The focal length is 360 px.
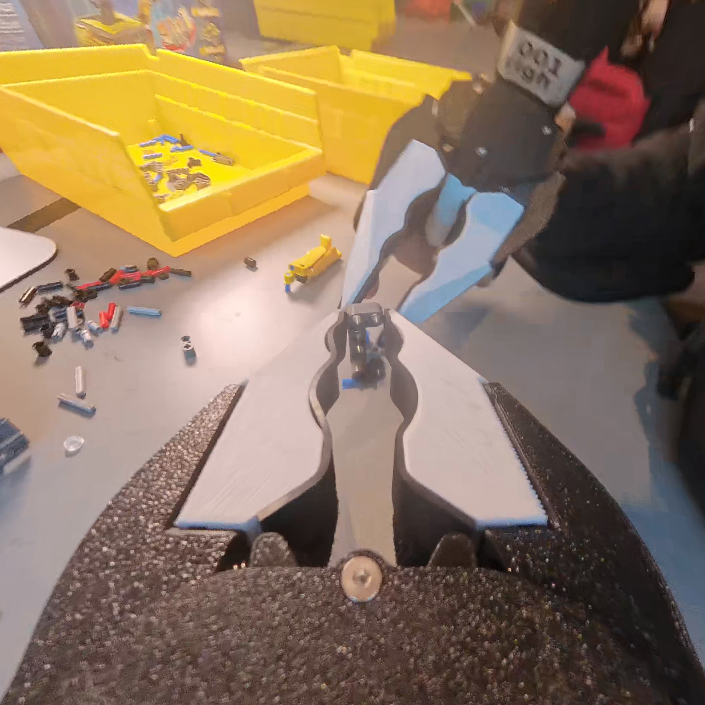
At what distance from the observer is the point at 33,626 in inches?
5.90

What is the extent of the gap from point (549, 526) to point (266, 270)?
307mm

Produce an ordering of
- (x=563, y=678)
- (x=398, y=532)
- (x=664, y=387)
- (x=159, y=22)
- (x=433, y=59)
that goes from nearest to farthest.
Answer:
(x=563, y=678)
(x=398, y=532)
(x=664, y=387)
(x=159, y=22)
(x=433, y=59)

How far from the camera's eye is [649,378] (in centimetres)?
26.0

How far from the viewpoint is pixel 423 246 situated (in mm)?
230

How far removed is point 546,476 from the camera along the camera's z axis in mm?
70

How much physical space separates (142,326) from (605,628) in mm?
297

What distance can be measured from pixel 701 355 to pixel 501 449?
24.9cm

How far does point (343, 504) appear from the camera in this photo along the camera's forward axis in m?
0.188

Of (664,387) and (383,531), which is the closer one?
(383,531)

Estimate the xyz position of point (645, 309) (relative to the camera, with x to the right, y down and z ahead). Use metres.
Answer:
(0.274, -0.041, 0.320)

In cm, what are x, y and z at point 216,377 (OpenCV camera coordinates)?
(-8.9, 1.7, 24.2)

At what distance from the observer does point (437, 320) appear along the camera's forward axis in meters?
0.293

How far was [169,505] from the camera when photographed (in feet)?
0.223

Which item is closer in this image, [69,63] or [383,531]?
[383,531]

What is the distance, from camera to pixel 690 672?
0.044 meters

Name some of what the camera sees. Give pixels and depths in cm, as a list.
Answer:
- small grey holed brick (364,309): 14.9 cm

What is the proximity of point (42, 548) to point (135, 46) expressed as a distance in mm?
563
